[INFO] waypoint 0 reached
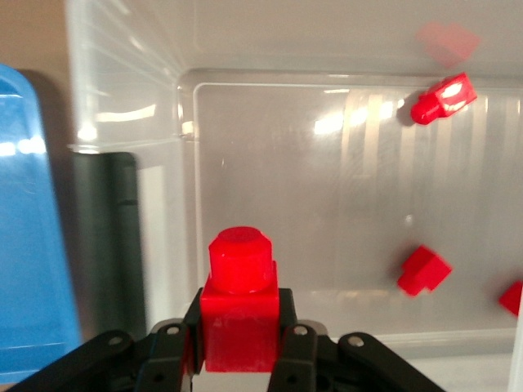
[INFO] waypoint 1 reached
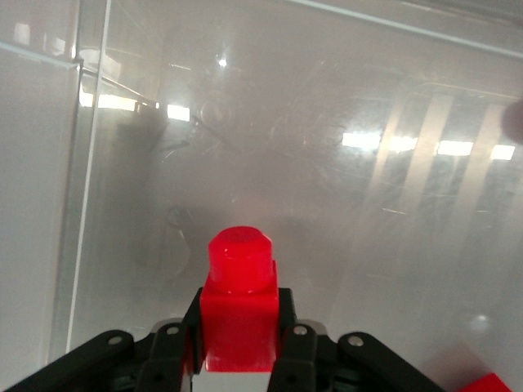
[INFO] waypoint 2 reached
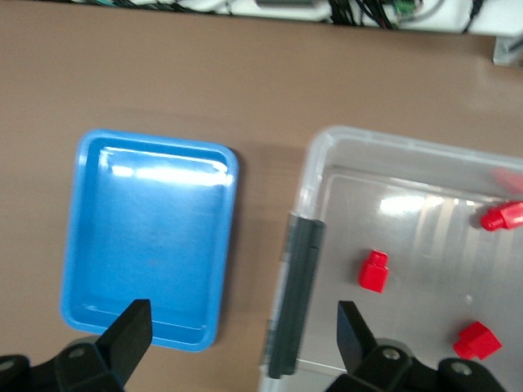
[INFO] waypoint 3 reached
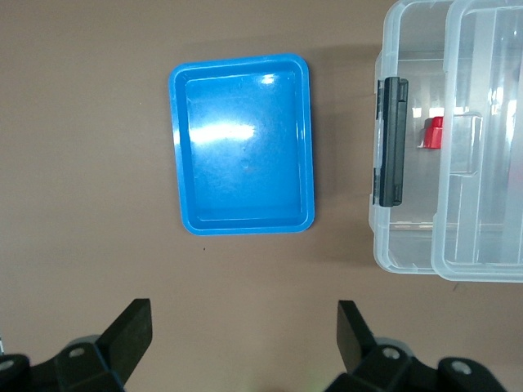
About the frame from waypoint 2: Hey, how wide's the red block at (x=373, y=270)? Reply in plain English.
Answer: 1.6 in
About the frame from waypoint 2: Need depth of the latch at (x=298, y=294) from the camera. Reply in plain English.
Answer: Roughly 13.4 in from the viewpoint.
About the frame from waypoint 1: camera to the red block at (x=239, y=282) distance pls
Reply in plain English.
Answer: Estimated at 4.8 in.
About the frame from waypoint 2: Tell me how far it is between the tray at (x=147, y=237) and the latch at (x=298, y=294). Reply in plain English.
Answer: Straight line: 12.0 in.
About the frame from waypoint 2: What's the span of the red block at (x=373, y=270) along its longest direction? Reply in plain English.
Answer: I make the red block at (x=373, y=270) about 2.3 in.
